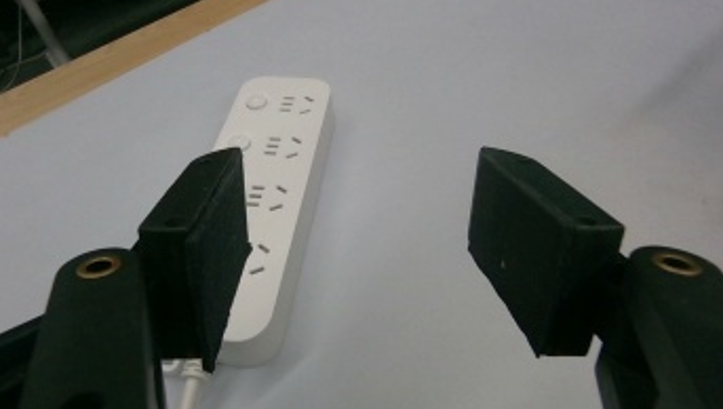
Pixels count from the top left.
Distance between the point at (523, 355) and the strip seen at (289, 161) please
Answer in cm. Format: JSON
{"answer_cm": 17.1}
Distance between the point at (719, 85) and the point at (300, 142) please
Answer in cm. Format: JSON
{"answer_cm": 32.9}
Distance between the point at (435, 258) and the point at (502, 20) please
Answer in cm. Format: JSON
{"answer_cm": 28.7}
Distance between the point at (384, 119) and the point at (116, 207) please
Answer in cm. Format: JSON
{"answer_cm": 20.7}
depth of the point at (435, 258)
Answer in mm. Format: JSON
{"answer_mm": 276}
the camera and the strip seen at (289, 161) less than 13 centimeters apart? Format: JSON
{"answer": false}
